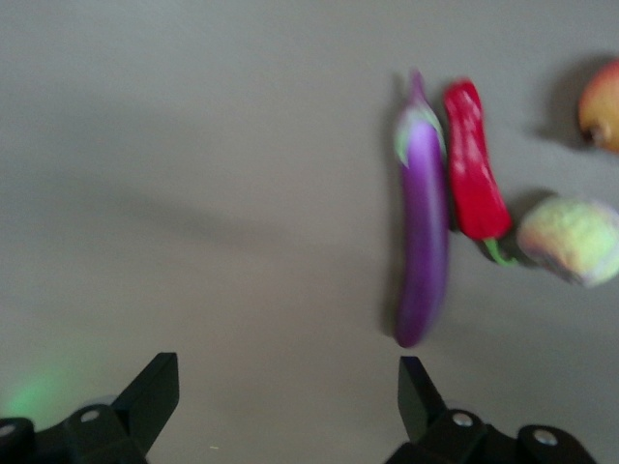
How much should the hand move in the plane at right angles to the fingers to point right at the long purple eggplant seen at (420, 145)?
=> Right: 9.6 centimeters; up: 12.2 centimeters.
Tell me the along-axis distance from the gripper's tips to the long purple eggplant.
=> 14.6 centimeters.
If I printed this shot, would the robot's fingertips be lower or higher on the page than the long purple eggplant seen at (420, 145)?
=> Lower.
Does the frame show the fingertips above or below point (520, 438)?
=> Above.
